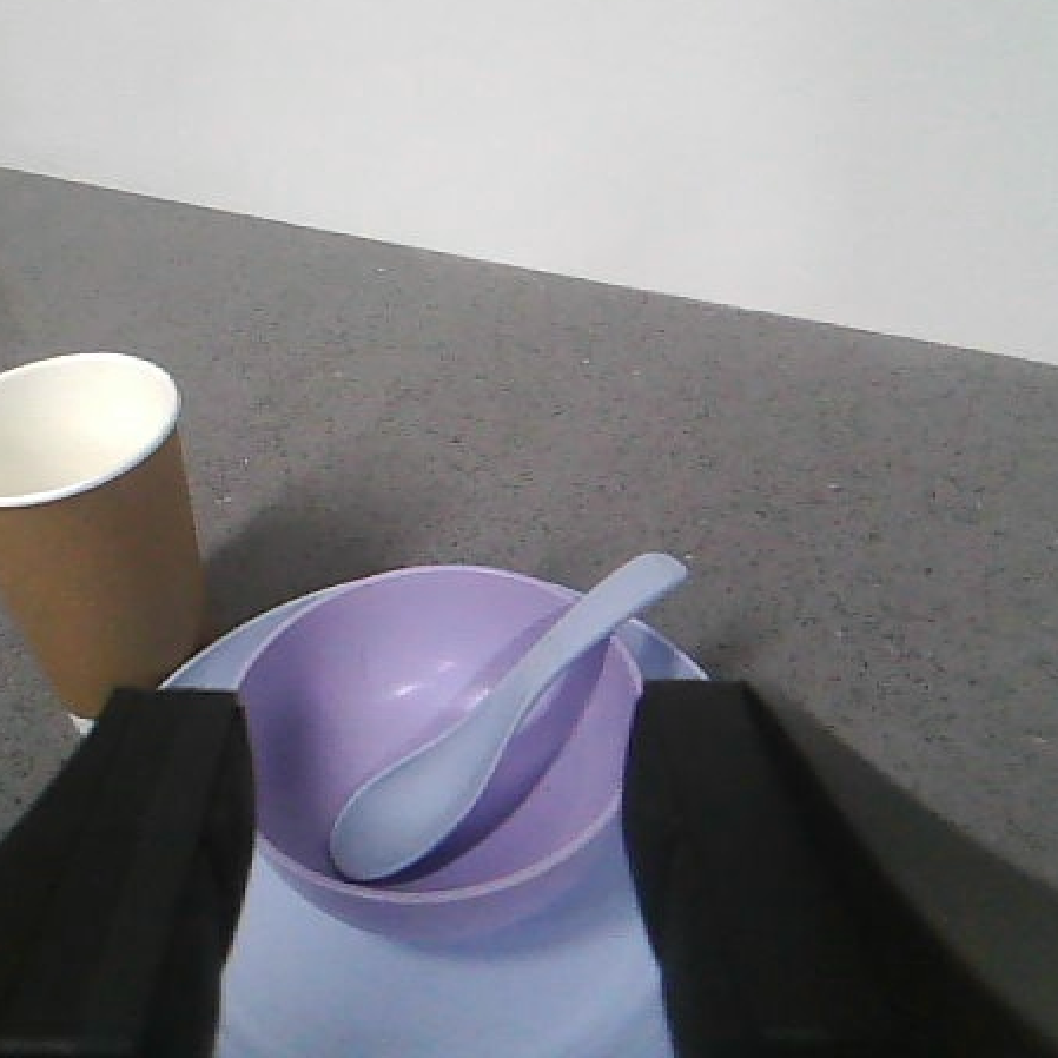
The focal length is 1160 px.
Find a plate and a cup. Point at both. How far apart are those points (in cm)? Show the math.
Plate: pixel (463, 986), depth ≈ 35.1 cm
Cup: pixel (71, 526), depth ≈ 37.5 cm
Offset in the image plane ≈ 18.5 cm
Depth offset = 37.5 - 35.1 = 2.4 cm
Straight-line distance = √(offset in the image plane² + depth offset²) = √(18.5² + 2.4²) = 18.7 cm
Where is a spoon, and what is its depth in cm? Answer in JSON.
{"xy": [498, 705], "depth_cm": 38.5}
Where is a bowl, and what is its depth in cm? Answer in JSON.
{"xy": [380, 677], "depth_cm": 42.4}
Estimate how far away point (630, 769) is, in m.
0.111
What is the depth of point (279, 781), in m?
0.388
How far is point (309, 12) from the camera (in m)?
0.736
